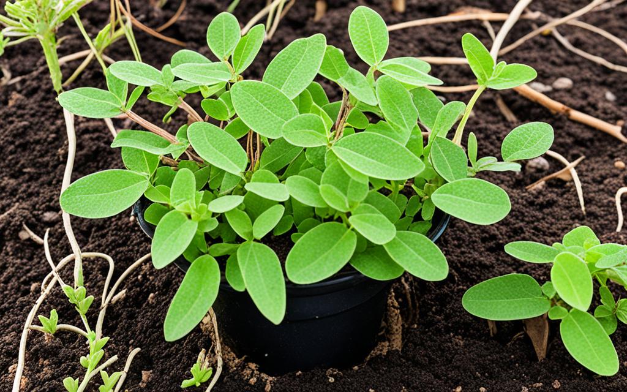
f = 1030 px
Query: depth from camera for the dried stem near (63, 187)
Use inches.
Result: 24
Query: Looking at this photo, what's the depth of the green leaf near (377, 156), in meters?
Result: 0.48
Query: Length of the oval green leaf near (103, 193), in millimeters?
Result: 45
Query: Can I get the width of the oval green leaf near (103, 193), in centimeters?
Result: 2
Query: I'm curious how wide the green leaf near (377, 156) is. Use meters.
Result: 0.02
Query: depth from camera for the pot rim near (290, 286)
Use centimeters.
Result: 51
